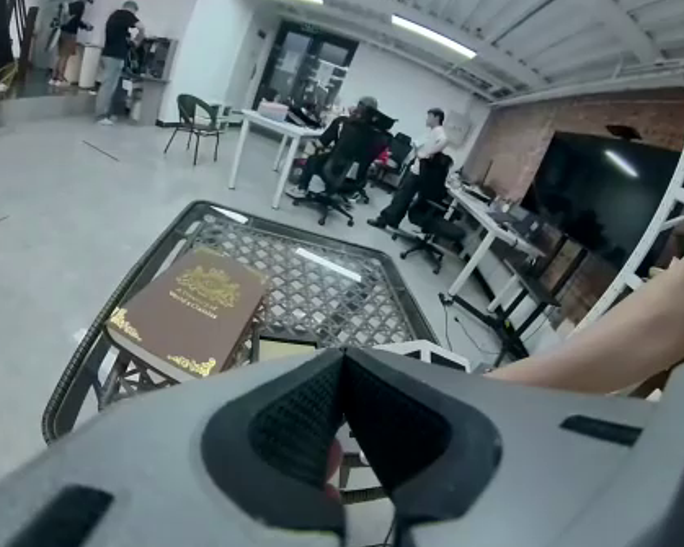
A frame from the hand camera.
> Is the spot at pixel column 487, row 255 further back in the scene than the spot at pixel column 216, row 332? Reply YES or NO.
YES
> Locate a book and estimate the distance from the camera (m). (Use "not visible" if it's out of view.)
column 190, row 311, 0.305 m
